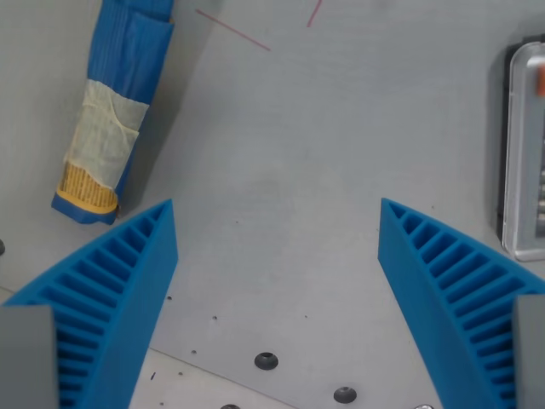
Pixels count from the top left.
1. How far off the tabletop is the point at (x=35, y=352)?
~0.234 meters
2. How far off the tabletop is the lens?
~0.301 meters
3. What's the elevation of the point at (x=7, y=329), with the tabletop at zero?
~0.231 meters
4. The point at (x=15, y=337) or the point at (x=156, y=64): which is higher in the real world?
the point at (x=15, y=337)
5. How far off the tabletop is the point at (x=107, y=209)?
~0.025 meters
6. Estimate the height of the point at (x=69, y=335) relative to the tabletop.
~0.225 meters
